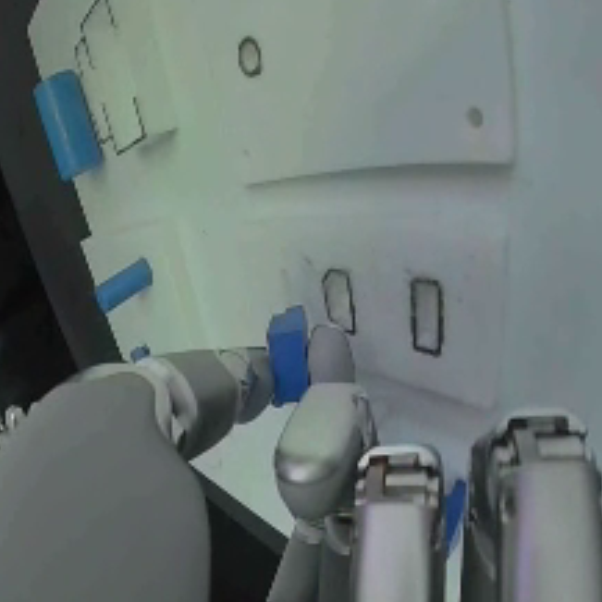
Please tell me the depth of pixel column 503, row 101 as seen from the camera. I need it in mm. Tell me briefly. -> That's 95 mm.
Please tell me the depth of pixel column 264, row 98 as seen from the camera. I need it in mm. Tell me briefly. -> That's 143 mm.
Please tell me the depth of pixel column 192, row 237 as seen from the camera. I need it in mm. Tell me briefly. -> That's 214 mm.
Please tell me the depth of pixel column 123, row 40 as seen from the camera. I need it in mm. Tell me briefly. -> That's 165 mm.
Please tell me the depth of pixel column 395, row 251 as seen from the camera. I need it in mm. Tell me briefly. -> That's 132 mm.
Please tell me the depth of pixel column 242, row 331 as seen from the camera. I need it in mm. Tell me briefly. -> That's 218 mm.
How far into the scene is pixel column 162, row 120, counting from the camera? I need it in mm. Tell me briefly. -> Around 183 mm.
